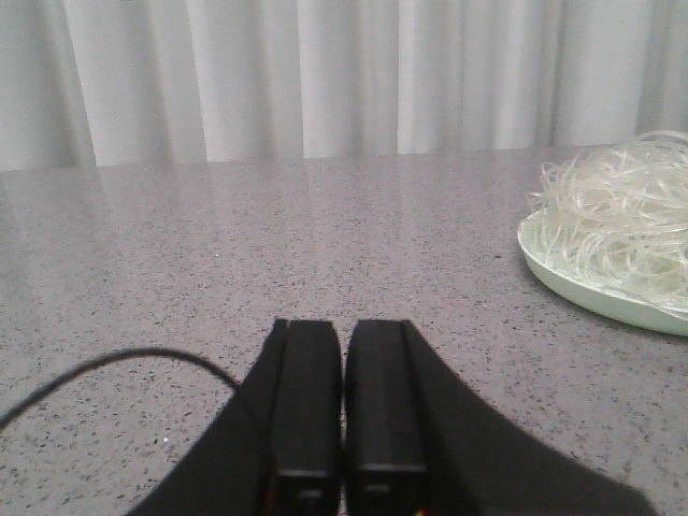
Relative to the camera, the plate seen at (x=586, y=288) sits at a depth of 29 cm.
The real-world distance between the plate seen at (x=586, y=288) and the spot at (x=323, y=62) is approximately 48 cm.
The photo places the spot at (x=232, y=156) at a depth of 73 cm.
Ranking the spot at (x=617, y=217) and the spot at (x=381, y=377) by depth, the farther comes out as the spot at (x=617, y=217).
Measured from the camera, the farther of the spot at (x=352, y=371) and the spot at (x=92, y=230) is the spot at (x=92, y=230).
